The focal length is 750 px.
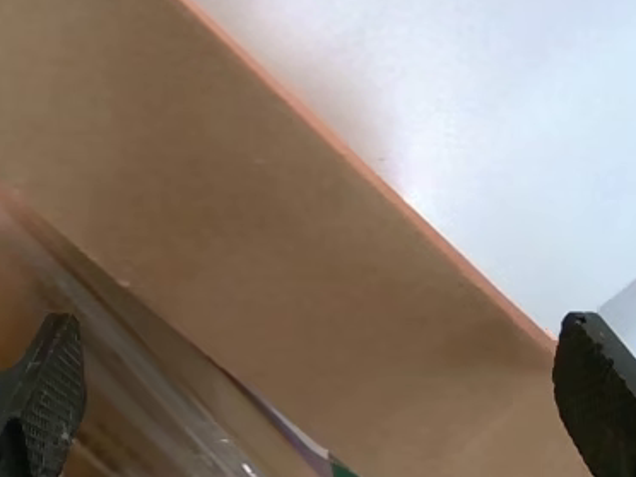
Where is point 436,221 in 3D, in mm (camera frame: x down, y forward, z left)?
(-9, 433, -67)

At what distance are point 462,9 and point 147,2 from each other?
0.290 meters

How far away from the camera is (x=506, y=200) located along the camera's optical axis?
0.435 m

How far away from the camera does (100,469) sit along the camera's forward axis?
0.771 ft

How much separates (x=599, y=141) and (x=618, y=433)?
1.078ft

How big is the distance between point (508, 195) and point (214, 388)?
19.8 centimetres

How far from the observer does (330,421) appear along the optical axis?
173mm

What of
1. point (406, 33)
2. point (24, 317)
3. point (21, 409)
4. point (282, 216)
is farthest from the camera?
point (406, 33)

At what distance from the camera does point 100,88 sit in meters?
0.144

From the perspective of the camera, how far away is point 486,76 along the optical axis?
0.413 metres

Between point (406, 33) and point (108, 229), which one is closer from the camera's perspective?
point (108, 229)

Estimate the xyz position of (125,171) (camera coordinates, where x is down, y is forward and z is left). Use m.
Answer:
(-0.013, 0.150, 0.039)

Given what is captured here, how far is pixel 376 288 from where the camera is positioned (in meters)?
0.164

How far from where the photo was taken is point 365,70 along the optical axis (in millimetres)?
401

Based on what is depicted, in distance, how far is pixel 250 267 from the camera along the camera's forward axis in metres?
0.160

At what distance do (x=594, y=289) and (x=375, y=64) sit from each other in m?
0.192

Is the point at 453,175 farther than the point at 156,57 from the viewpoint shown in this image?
Yes

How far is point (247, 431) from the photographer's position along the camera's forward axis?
38.3 centimetres

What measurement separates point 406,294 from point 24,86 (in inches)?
3.53

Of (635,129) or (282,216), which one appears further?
(635,129)

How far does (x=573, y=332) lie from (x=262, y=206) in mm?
69

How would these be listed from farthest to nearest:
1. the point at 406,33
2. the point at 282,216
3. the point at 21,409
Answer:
1. the point at 406,33
2. the point at 282,216
3. the point at 21,409

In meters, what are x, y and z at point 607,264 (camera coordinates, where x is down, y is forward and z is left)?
(0.016, 0.455, -0.171)
